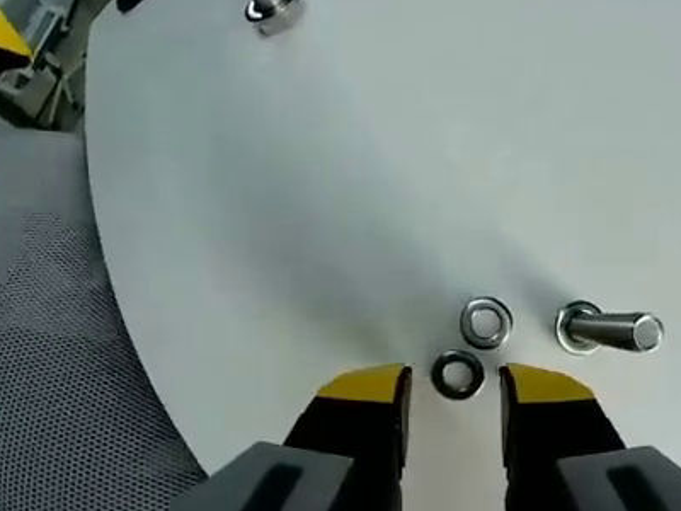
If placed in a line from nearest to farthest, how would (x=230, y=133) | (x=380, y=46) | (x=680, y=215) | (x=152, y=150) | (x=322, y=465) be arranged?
(x=322, y=465)
(x=680, y=215)
(x=380, y=46)
(x=230, y=133)
(x=152, y=150)

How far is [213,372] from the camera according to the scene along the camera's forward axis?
162 mm

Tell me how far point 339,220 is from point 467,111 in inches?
2.84

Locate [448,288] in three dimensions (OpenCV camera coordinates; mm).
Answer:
(40, 13, 130)

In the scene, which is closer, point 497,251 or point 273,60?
point 497,251

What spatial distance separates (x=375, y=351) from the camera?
0.136 m

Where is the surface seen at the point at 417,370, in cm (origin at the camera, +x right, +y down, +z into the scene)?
(2.7, 4.4, 12.9)

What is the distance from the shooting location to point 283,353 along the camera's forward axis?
0.491ft

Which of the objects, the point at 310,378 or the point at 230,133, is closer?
the point at 310,378

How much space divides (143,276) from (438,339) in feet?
0.539

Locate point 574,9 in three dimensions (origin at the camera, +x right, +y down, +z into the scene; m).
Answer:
(0.116, -0.131, 0.127)

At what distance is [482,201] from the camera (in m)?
0.130

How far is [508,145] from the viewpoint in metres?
0.130

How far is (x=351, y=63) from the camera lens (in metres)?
0.163

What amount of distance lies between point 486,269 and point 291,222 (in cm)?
8.4

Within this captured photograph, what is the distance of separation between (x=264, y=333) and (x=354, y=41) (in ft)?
0.490

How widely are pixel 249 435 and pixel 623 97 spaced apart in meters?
0.234

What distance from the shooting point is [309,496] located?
55 millimetres

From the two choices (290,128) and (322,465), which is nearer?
(322,465)

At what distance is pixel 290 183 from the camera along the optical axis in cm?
16.2

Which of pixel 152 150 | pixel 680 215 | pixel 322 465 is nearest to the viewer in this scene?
pixel 322 465

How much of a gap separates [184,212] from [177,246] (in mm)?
18

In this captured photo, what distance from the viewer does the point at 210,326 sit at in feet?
0.543
